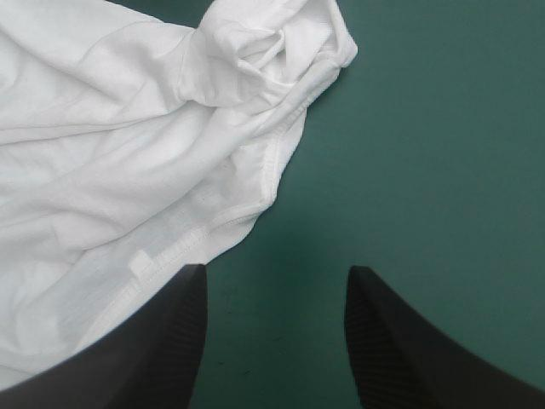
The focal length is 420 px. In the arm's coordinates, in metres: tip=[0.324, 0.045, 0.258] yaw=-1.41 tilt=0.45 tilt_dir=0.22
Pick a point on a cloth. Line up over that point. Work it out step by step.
Cloth: pixel (150, 132)
Where the gripper would land: (278, 252)
Error right in the picture ≈ -0.095 m
Error up in the picture ≈ 0.084 m
Picture right, in the arm's axes = (cos(yaw), sin(yaw)) = (cos(-1.41), sin(-1.41)) = (0.160, -0.987)
Picture up, in the arm's axes = (-sin(yaw), cos(yaw)) = (0.987, 0.160)
Move = error right × picture right + error up × picture up = -0.095 × (0.160, -0.987) + 0.084 × (0.987, 0.160) = (0.068, 0.107) m
Goal = tip + move = (0.324, 0.045) + (0.068, 0.107) = (0.392, 0.152) m
Length of the move = √(0.068² + 0.107²) = 0.127 m
Lined up already (within 0.02 m)? 0.127 ≥ 0.02, so no
